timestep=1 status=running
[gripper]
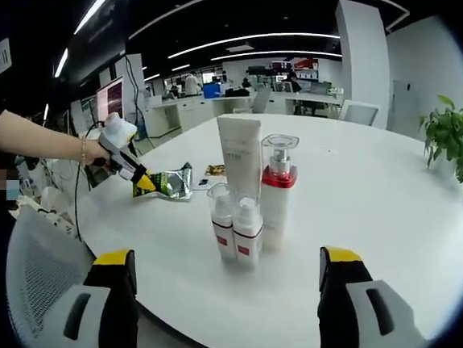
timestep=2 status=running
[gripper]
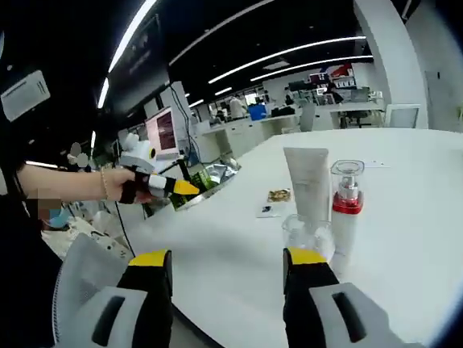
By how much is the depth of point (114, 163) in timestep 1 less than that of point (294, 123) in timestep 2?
242.9 cm.
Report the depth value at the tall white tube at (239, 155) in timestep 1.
Roughly 20.3 cm.
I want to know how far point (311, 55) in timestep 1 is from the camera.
Roughly 430.9 cm.
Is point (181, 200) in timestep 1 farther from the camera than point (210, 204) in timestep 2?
Nope.
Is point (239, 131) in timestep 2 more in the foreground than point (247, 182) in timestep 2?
Nope.
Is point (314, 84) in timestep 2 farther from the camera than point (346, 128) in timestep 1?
Yep.
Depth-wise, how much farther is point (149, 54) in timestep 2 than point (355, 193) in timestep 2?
Roughly 37.8 cm.
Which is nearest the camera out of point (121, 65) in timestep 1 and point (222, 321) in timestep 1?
Point (222, 321) in timestep 1.
